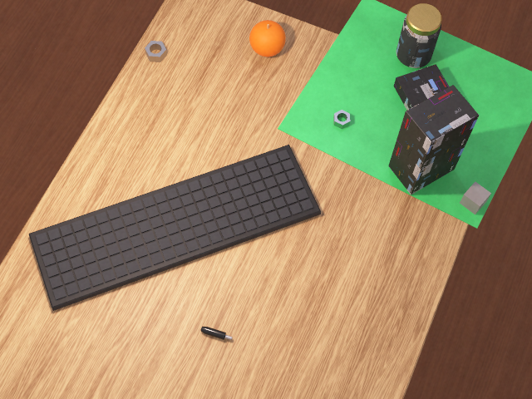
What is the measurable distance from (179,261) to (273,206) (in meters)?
0.17

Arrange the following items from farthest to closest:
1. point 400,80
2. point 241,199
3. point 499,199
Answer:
point 499,199 → point 400,80 → point 241,199

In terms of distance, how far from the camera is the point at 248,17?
156.5 centimetres

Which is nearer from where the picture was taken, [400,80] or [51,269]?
[51,269]

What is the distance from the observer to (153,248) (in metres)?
1.35

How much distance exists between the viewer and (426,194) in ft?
4.65

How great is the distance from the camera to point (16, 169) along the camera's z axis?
7.460 ft

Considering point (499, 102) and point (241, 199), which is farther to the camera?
point (499, 102)

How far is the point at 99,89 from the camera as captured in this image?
238.6 centimetres

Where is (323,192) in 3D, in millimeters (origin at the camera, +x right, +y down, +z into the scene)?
(92, -11, 1417)

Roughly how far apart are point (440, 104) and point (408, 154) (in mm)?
98

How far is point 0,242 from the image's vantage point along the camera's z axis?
2185 millimetres

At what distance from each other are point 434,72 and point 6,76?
1.34m

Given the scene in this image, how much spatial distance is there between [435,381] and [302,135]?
34.02 inches

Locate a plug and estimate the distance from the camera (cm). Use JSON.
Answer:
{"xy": [215, 332], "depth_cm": 130.0}

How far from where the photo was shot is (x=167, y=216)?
1.37 meters

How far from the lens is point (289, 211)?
4.546 feet

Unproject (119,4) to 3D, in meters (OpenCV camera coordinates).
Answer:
(-0.416, -0.552, 2.512)

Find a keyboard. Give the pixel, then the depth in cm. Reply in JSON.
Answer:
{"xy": [171, 226], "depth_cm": 136.6}
